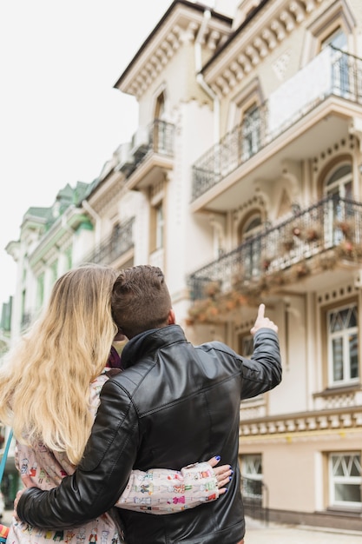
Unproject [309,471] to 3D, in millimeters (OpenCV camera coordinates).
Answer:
(2702, 4191, 14297)

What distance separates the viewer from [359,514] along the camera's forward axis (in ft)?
42.5

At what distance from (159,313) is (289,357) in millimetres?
13629

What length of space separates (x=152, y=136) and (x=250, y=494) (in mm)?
10805

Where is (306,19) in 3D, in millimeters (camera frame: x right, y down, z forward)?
(3030, -6070, 16359)

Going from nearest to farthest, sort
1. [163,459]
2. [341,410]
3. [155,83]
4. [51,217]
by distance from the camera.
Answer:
[163,459], [341,410], [155,83], [51,217]

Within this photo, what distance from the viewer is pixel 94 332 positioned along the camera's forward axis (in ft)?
8.15

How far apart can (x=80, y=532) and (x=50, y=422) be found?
1.29 feet

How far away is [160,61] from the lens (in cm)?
2178

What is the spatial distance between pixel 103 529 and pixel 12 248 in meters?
40.6

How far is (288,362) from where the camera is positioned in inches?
618

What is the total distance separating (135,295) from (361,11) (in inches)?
556

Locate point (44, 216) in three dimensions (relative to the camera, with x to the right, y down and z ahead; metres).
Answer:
(-7.98, -3.23, 39.81)

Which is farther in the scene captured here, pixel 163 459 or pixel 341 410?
pixel 341 410

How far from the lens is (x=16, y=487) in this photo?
110ft

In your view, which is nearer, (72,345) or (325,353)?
(72,345)

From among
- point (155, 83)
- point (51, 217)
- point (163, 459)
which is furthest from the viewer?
point (51, 217)

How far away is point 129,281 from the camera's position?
245cm

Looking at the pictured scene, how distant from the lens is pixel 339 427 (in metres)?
13.7

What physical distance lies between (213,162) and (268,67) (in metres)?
3.01

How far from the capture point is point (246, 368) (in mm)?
2562

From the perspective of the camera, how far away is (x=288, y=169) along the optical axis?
52.5 feet
